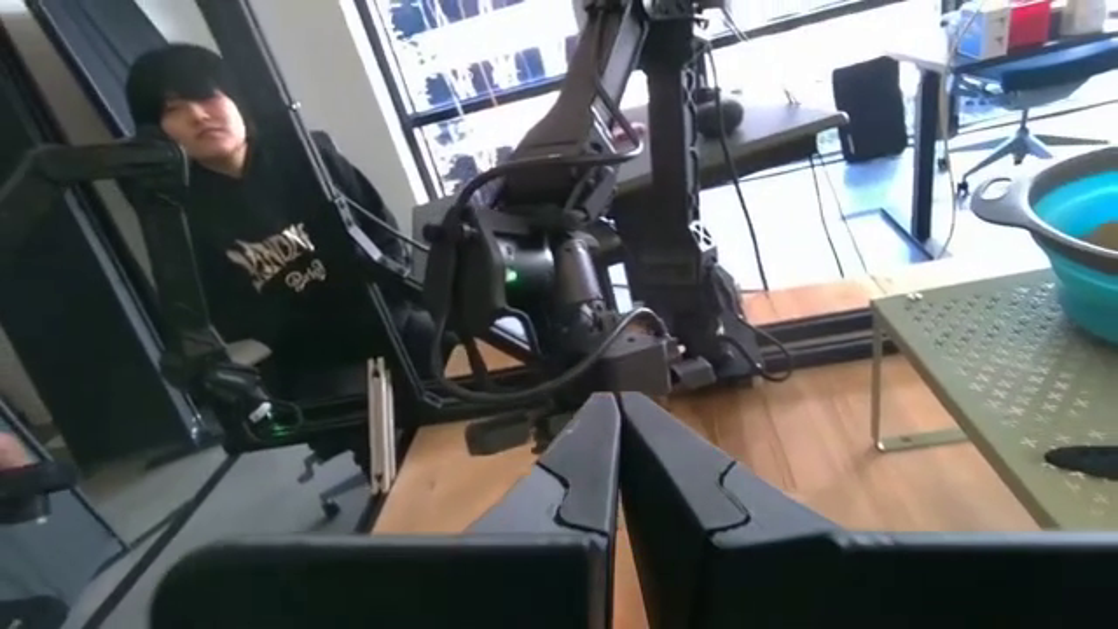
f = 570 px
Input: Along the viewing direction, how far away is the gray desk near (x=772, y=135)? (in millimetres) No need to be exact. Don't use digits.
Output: Nine hundred twenty-nine millimetres.
